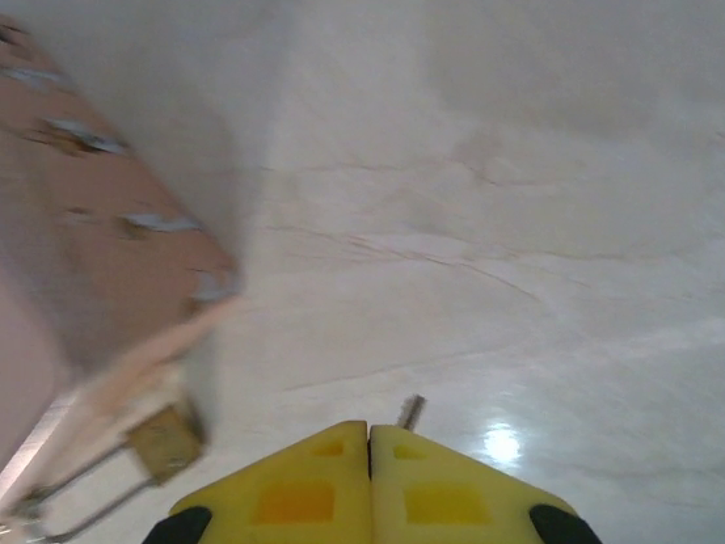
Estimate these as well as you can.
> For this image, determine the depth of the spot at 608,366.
About 17.7 centimetres
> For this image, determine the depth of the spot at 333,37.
About 18.1 centimetres
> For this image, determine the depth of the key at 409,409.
About 20.7 centimetres
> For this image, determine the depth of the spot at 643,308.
About 16.9 centimetres
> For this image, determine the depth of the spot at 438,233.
About 18.6 centimetres
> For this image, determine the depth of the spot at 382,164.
About 18.7 centimetres
